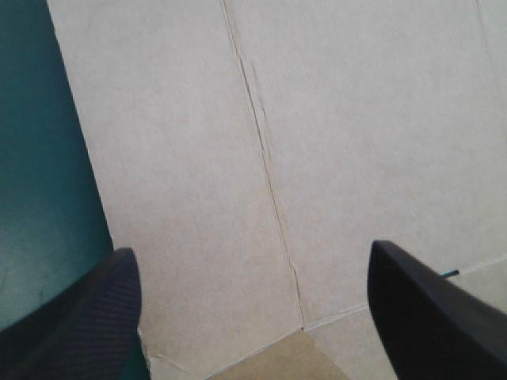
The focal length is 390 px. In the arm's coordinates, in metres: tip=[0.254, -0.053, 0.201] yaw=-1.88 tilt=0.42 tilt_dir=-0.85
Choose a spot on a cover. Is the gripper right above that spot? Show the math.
Cover: pixel (170, 175)
Where the gripper would land: (207, 219)
Error right in the image: about -0.022 m
Error up in the image: about 0.030 m
Image right, in the arm's axes = (cos(yaw), sin(yaw)) = (cos(-1.88), sin(-1.88)) = (-0.304, -0.953)
Image up, in the arm's axes = (-sin(yaw), cos(yaw)) = (0.953, -0.304)
Move = error right * image right + error up * image up = -0.022 * (-0.304, -0.953) + 0.030 * (0.953, -0.304) = (0.035, 0.012) m
Goal = tip + move = (0.254, -0.053) + (0.035, 0.012) = (0.289, -0.041) m
Distance to move = sqrt(0.035^2 + 0.012^2) = 0.037 m
Lined up (within 0.02 m)? 0.037 >= 0.02, so no
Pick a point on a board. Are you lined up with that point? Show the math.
Board: pixel (175, 158)
Where the gripper would land: (207, 219)
Error right in the image: about -0.020 m
Error up in the image: about 0.039 m
Image right, in the arm's axes = (cos(yaw), sin(yaw)) = (cos(-1.88), sin(-1.88)) = (-0.304, -0.953)
Image up, in the arm's axes = (-sin(yaw), cos(yaw)) = (0.953, -0.304)
Move = error right * image right + error up * image up = -0.020 * (-0.304, -0.953) + 0.039 * (0.953, -0.304) = (0.043, 0.007) m
Goal = tip + move = (0.254, -0.053) + (0.043, 0.007) = (0.297, -0.046) m
Distance to move = sqrt(0.043^2 + 0.007^2) = 0.044 m
Lined up (within 0.02 m)? 0.044 >= 0.02, so no
